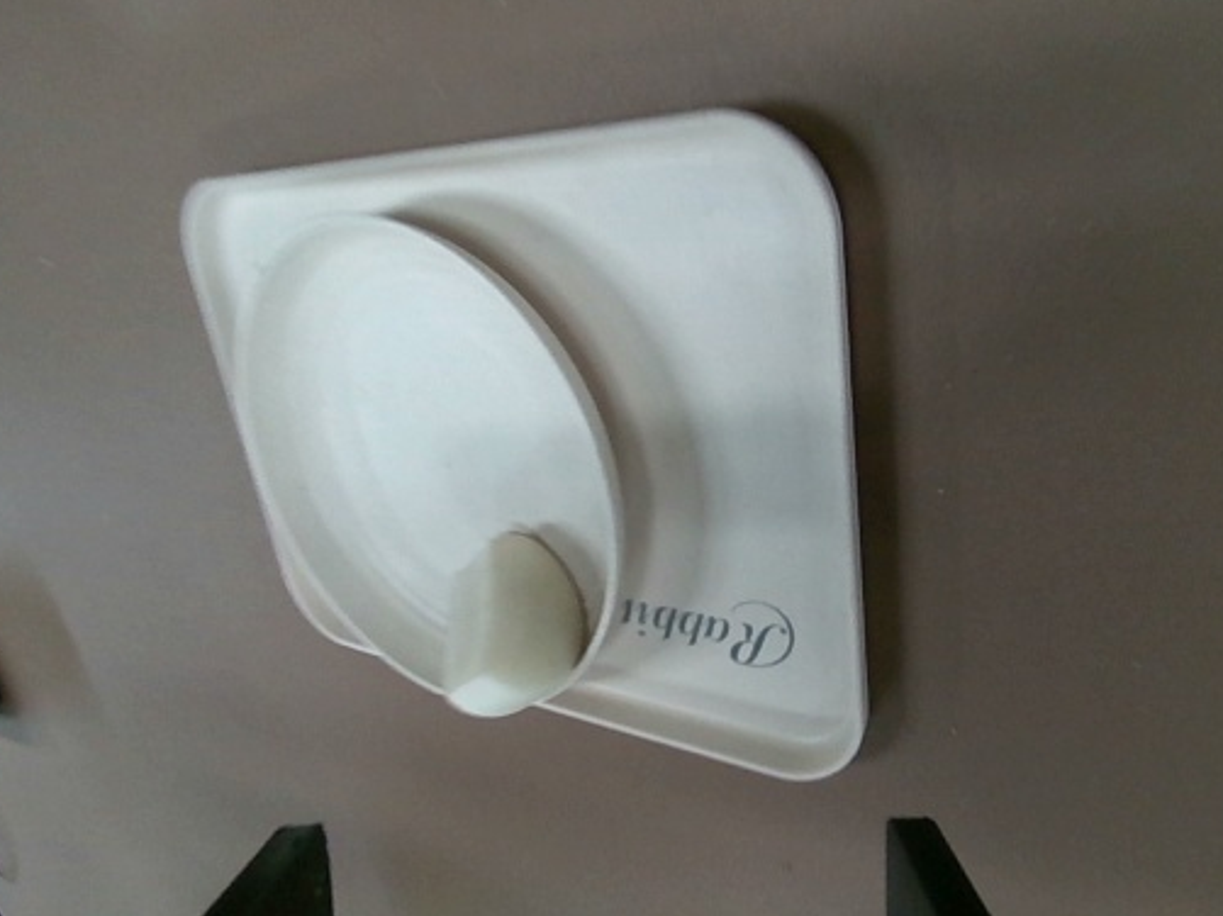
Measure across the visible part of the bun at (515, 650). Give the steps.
Real span ≈ 7.1 cm
Endpoints: (506, 715), (532, 534)
Span in pixels = √((532 − 506)² + (715 − 534)²) = 183 px
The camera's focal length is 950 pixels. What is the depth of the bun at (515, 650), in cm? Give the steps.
Distance from the camera = focal length × real span / span in pixels = 950 × 7.1 / 183 = 36.9 cm
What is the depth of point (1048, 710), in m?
0.28
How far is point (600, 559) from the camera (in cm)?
36.1
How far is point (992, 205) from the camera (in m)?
0.24
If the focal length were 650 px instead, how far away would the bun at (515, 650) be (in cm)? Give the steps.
Distance from the camera = focal length × real span / span in pixels = 650 × 7.1 / 183 = 25.2 cm
